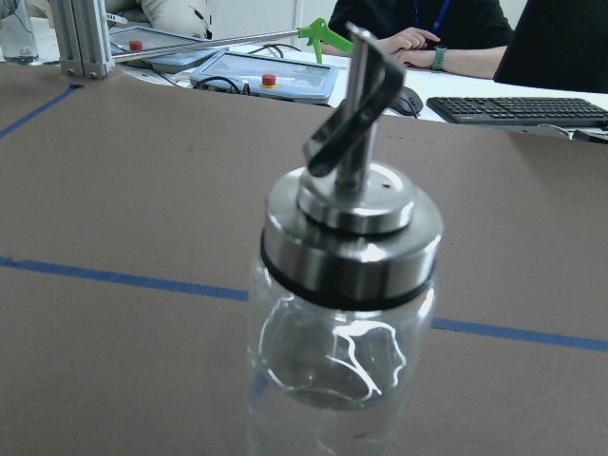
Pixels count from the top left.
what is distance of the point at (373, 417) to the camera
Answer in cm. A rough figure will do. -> 14 cm
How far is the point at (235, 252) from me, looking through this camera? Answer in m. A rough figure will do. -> 0.36 m
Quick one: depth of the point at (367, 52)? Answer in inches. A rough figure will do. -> 4 in
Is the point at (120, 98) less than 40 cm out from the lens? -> nope
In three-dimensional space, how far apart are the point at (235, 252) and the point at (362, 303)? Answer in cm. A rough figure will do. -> 26 cm
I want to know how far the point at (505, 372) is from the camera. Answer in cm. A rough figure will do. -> 29 cm
